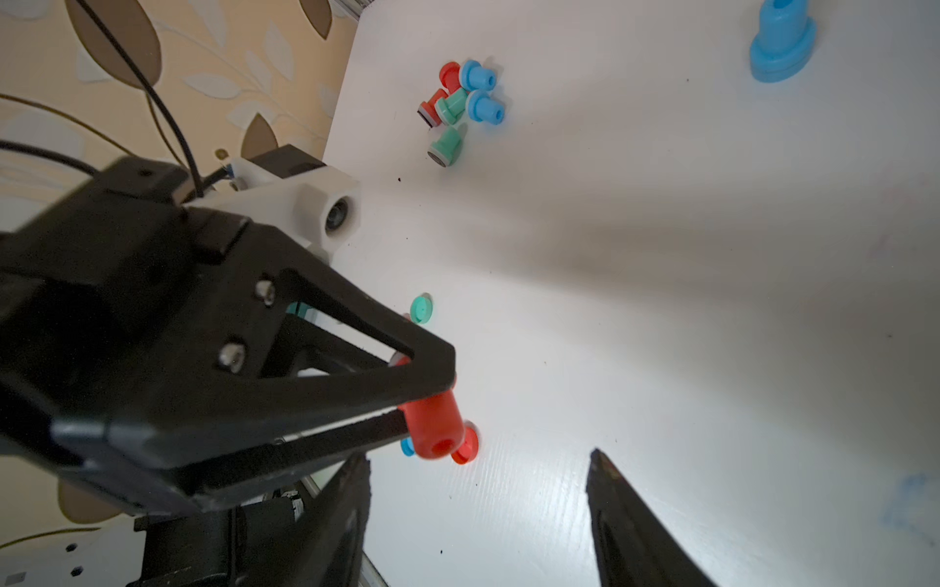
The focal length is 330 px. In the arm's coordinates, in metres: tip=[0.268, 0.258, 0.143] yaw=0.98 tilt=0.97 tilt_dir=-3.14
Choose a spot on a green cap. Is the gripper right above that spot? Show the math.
Green cap: pixel (420, 308)
Where the gripper would land: (625, 435)
Offset right in the picture ≈ -0.183 m
Offset up in the picture ≈ 0.097 m
Picture right, in the arm's axes = (cos(yaw), sin(yaw)) = (cos(0.98), sin(0.98)) = (0.557, 0.830)
Picture up, in the arm's axes = (-sin(yaw), cos(yaw)) = (-0.830, 0.557)
Move = offset right × picture right + offset up × picture up = -0.183 × (0.557, 0.830) + 0.097 × (-0.830, 0.557) = (-0.182, -0.098) m
Target = tip + move = (0.268, 0.258) + (-0.182, -0.098) = (0.086, 0.160) m
Distance to move = √((-0.182)² + (-0.098)²) = 0.207 m
Lined up (within 0.02 m)? 0.207 ≥ 0.02, so no
